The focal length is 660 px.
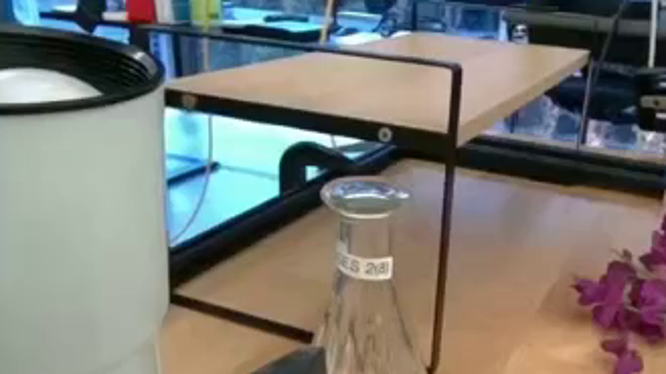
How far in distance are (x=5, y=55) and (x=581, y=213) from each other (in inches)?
20.42

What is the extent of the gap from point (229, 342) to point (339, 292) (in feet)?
0.61

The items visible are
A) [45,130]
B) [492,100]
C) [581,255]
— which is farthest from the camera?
[581,255]

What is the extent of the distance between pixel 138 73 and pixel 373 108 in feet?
0.49

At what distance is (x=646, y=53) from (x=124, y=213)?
97.8cm

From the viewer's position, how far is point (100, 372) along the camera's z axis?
0.23m

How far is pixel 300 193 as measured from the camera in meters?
0.62

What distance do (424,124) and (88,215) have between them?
183 mm

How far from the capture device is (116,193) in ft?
0.71

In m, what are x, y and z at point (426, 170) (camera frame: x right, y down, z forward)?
(0.108, -0.018, 0.749)

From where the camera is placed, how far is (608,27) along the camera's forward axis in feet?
3.37

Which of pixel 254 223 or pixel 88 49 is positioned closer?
pixel 88 49

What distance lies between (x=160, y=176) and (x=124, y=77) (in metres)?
0.04

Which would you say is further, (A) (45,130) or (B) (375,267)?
(B) (375,267)

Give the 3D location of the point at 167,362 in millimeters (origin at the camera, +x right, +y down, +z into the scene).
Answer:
(-96, 104, 394)

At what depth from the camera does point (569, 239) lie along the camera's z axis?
22.32 inches

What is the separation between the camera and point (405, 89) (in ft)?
1.33

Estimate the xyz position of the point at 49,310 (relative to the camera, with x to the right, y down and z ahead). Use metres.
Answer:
(-0.085, 0.038, 0.210)

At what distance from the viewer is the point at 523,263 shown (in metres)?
0.52

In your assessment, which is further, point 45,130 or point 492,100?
point 492,100

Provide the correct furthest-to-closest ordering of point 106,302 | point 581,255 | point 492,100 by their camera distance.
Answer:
point 581,255, point 492,100, point 106,302

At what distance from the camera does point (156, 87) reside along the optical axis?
0.761 feet

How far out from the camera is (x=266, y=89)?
1.330 ft
